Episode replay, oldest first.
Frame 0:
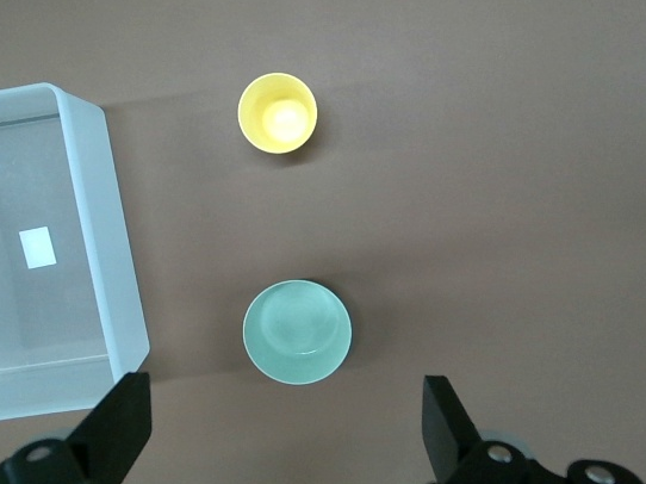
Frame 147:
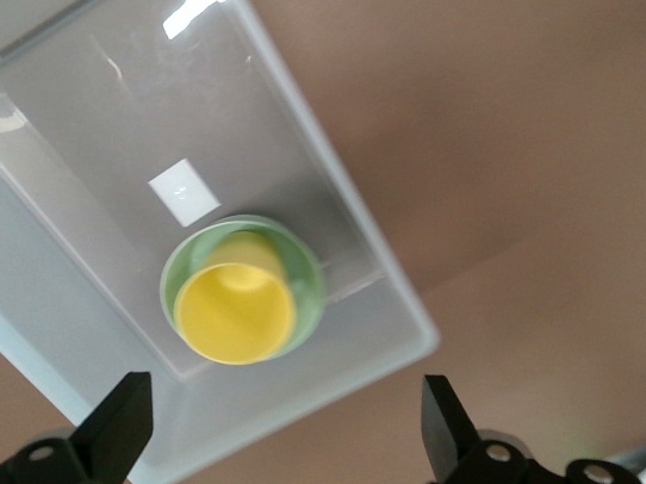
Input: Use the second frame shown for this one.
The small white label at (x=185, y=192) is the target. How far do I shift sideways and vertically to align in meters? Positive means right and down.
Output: [-0.09, -0.06]
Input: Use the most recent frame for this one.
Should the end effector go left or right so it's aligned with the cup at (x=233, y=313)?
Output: left
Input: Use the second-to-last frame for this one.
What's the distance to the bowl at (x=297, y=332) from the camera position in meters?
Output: 0.55
